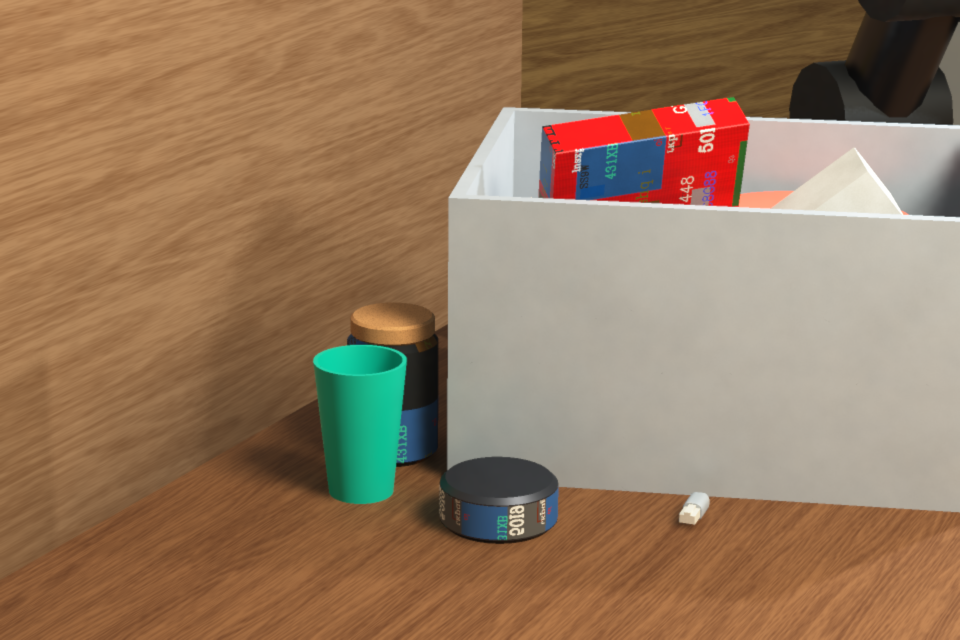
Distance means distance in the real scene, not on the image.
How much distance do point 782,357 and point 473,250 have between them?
0.24m

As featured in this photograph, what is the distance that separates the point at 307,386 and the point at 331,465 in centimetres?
81.0

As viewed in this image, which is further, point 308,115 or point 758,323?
point 308,115

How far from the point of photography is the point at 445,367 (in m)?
1.87

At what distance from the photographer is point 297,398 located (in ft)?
7.79

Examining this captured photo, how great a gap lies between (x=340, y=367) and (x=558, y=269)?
18.0cm

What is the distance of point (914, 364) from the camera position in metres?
1.55

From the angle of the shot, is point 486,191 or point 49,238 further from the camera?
point 49,238

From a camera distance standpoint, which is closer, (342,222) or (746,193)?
(746,193)

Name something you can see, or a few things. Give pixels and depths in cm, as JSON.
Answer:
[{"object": "plug", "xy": [694, 508], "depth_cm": 155.5}, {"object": "can", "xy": [498, 500], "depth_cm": 151.0}]

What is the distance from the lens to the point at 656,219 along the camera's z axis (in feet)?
5.07

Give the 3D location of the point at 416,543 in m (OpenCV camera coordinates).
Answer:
(-0.045, 0.157, 1.521)

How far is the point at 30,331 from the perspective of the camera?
1.94 metres

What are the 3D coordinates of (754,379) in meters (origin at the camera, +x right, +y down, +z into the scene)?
(0.200, 0.043, 1.572)

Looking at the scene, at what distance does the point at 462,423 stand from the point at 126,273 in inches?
22.09

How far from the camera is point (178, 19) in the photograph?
6.787 feet

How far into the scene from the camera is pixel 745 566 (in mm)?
1489

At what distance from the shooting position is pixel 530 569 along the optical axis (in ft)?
4.86
